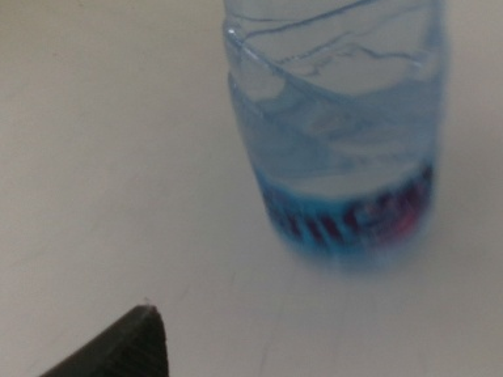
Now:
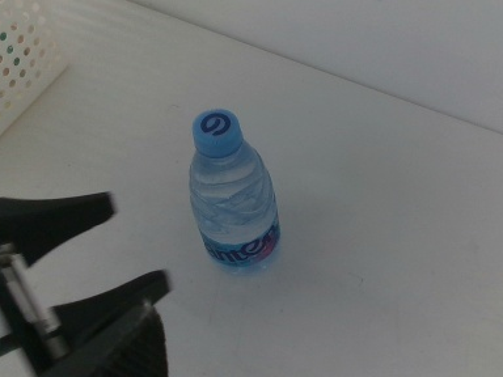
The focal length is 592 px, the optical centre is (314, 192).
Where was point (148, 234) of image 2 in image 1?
[164, 178]
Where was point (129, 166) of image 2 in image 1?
[152, 59]
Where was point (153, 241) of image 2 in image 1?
[172, 191]
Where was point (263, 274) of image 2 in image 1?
[387, 278]
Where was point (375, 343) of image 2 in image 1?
out of view
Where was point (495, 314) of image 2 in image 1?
out of view
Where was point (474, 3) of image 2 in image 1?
out of view
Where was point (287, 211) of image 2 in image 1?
[441, 153]
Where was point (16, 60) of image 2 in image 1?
out of view
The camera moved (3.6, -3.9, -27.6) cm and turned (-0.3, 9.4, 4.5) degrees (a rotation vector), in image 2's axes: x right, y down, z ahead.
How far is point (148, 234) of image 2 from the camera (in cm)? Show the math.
Match in image 1: (164, 178)
Lens distortion: small
Without the rotation = (164, 178) rotated by (0.3, -9.4, -4.5) degrees = (54, 190)
Shift in x = 54 - 148 = -94 px
Pixels from centre = 54 - 314 = -260 px
Depth = (focal length · move right - pixels from centre · move ahead) / shift = (592 · 3.6 - (-260) · (-27.6)) / (-94) = (2131.2 - 7176) / (-94) = -5044.8 / (-94) = 53.7 cm
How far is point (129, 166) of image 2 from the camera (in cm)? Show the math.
Match in image 1: (152, 59)
Lens distortion: small
Without the rotation = (152, 59) rotated by (0.3, -9.4, -4.5) degrees = (30, 65)
Shift in y = 65 - 166 = -101 px
Pixels from centre = 65 - 192 = -127 px
Depth = (focal length · move down - pixels from centre · move ahead) / shift = (592 · (-3.9) - (-127) · (-27.6)) / (-101) = (-2308.8 - 3505.2) / (-101) = -5814 / (-101) = 57.6 cm
